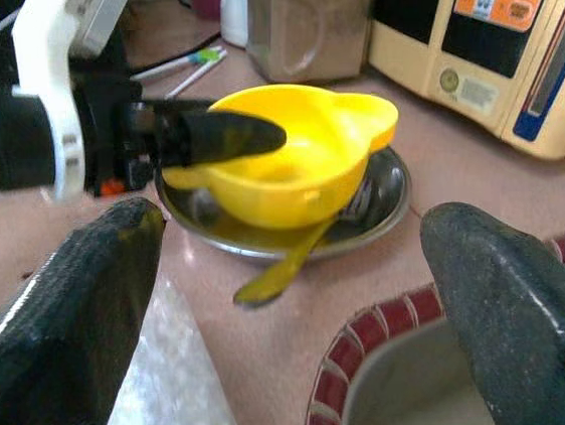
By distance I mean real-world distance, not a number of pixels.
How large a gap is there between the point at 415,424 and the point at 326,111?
242 mm

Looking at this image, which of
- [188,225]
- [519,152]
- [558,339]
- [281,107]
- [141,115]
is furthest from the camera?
[519,152]

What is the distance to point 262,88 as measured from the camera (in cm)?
27.4

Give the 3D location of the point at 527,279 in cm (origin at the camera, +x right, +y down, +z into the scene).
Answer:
(3.9, 1.1, 6.5)

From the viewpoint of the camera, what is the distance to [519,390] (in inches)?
2.61

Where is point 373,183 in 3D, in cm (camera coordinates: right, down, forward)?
(6.1, -2.0, 27.4)

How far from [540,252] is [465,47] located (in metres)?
0.30

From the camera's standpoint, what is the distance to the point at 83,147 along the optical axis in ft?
0.58

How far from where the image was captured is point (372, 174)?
27.8cm

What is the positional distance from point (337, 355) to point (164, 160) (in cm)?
13.0

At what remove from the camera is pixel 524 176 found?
1.025 feet

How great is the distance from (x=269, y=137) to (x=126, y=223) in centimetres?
16.5

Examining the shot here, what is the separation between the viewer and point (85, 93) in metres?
0.18

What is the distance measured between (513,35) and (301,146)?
169 mm

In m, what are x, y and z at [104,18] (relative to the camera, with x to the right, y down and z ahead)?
(-0.085, -0.092, 0.184)

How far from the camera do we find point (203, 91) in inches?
16.40

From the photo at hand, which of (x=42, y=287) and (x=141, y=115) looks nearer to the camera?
(x=42, y=287)

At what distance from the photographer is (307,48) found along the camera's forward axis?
39.2 centimetres

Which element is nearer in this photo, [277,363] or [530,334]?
[530,334]

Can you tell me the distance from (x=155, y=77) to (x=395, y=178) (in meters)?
0.31

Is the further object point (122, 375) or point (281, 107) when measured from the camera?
point (281, 107)

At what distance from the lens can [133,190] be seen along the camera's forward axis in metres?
0.20

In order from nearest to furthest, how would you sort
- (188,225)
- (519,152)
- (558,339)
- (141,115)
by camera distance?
(558,339)
(141,115)
(188,225)
(519,152)
